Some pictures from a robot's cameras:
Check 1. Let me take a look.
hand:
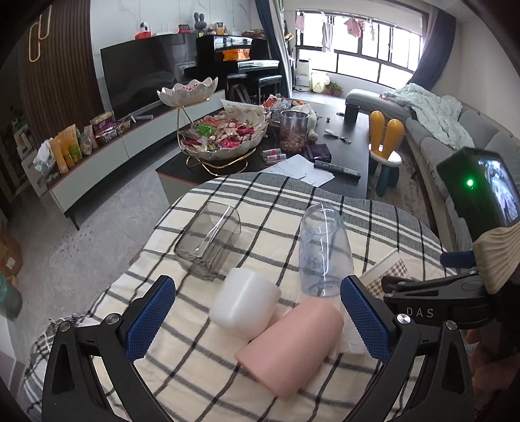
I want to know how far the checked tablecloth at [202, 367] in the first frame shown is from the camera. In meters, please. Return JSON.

{"estimate_m": 0.184}

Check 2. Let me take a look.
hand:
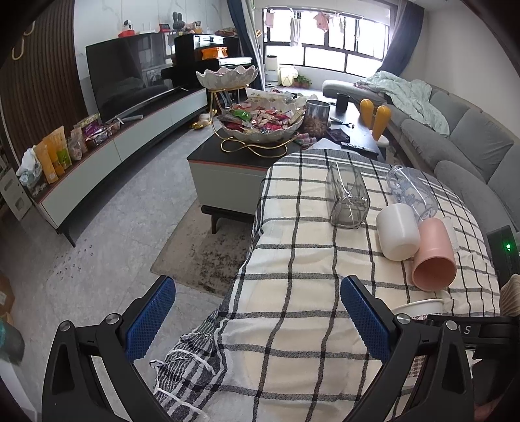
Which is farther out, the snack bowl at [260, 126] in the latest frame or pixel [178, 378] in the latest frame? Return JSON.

{"estimate": "snack bowl at [260, 126] in the latest frame"}

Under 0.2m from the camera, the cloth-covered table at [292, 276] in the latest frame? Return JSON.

{"estimate": false}

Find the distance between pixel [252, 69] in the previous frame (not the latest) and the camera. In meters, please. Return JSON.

{"estimate_m": 1.880}

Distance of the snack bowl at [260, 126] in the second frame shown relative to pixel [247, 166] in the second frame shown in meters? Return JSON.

{"estimate_m": 0.138}

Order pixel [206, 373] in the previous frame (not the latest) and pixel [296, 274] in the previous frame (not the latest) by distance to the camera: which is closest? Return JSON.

{"estimate": "pixel [206, 373] in the previous frame (not the latest)"}

